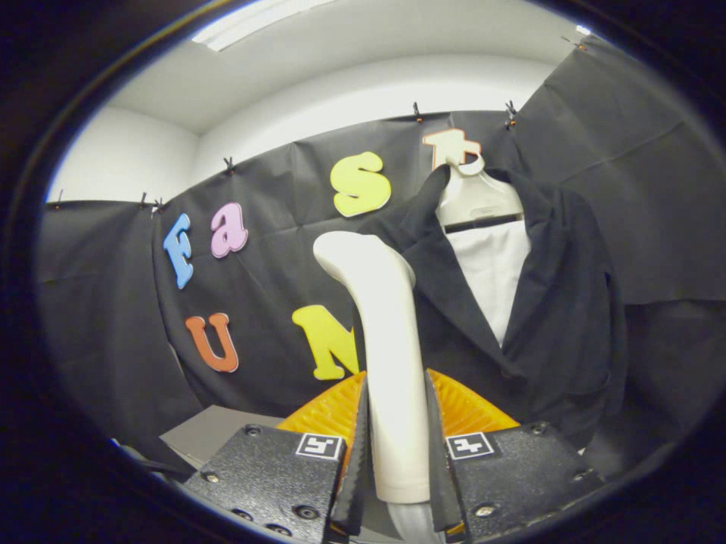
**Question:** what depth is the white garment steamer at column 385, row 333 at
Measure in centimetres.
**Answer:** It's 12.5 centimetres away.

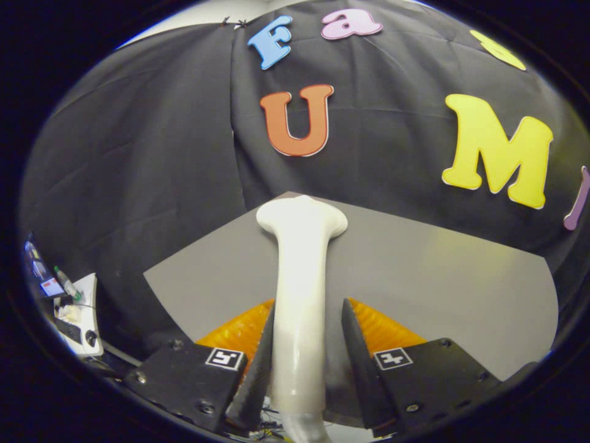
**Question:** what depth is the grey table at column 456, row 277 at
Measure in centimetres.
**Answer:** It's 14.7 centimetres away.

